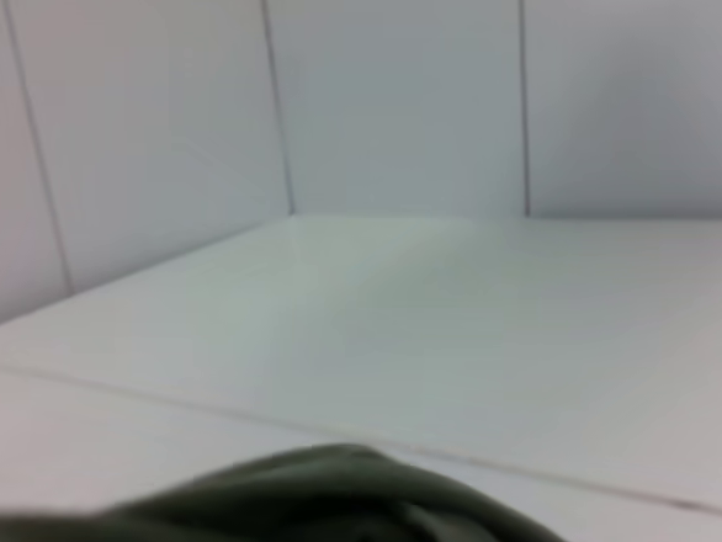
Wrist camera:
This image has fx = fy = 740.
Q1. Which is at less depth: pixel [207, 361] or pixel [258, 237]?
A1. pixel [207, 361]

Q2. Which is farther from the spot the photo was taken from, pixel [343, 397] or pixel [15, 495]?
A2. pixel [343, 397]

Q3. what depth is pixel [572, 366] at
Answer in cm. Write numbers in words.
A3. fifty-three centimetres

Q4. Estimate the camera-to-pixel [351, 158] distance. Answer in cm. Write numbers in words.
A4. one hundred twelve centimetres

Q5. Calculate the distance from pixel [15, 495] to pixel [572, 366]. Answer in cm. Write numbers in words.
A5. thirty-eight centimetres

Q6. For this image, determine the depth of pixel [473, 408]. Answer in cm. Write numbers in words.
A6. forty-nine centimetres

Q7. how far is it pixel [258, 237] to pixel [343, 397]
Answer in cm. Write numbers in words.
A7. sixty-one centimetres

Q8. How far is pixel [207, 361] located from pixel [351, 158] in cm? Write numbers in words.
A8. fifty-four centimetres

